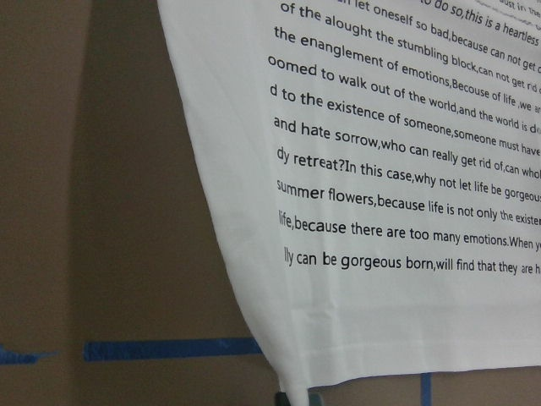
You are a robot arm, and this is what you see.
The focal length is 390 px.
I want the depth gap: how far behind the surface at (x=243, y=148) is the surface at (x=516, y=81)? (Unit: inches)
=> 6in
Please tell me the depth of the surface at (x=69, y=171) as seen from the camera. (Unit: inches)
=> 8in
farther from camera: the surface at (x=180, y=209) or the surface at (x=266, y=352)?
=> The surface at (x=180, y=209)
